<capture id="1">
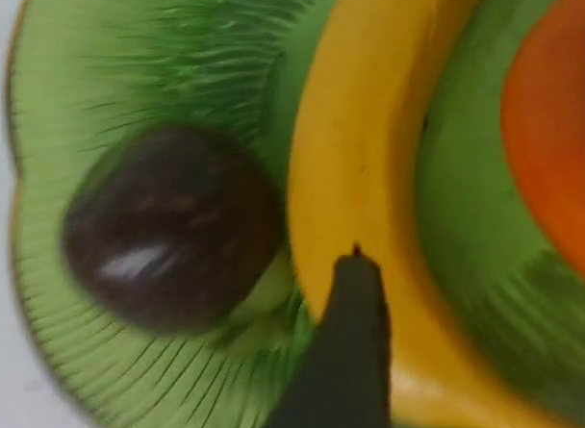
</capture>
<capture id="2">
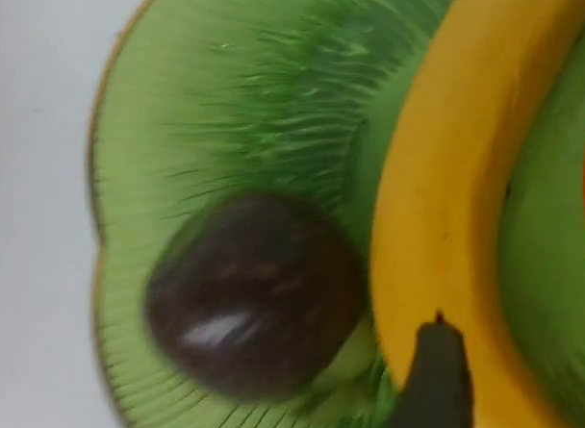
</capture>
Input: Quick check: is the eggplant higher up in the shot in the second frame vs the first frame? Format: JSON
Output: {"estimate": "no"}
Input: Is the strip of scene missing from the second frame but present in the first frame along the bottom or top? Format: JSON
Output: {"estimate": "bottom"}
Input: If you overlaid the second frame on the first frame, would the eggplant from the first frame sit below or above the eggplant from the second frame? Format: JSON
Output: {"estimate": "above"}
